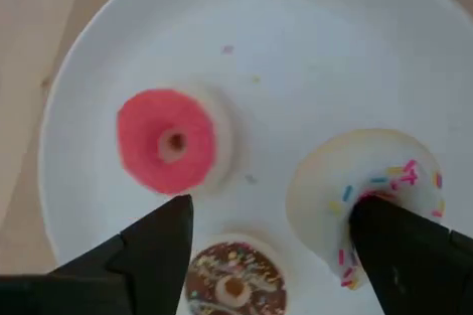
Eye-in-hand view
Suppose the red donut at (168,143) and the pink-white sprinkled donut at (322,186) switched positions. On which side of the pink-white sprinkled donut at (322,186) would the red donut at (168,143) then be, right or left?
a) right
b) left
a) right
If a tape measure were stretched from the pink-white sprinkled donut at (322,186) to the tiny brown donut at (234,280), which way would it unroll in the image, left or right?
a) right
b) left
b) left
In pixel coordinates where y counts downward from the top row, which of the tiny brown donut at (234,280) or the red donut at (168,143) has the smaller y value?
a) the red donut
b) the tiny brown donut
a) the red donut
